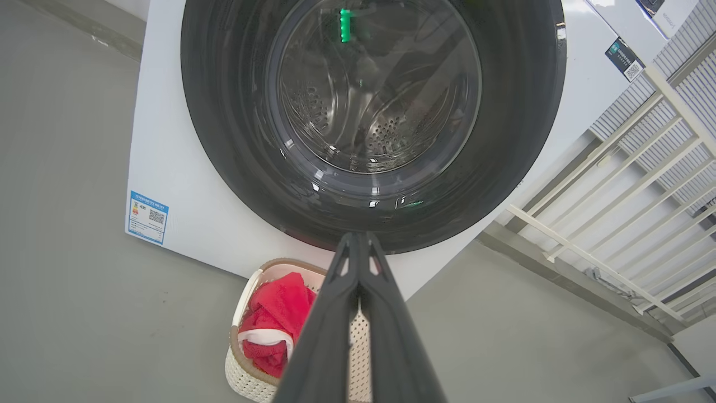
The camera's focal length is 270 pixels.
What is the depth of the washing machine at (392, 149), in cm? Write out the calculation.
Physical size ≈ 69.4 cm
Edges: (131, 149), (566, 149)
Apparent size = 566 - 131 = 435 px
Distance from the camera = focal length * physical size / apparent size = 270 * 69.4 / 435 = 43.1 cm
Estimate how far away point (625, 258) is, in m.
1.479
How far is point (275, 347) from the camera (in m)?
0.416
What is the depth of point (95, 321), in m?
0.399
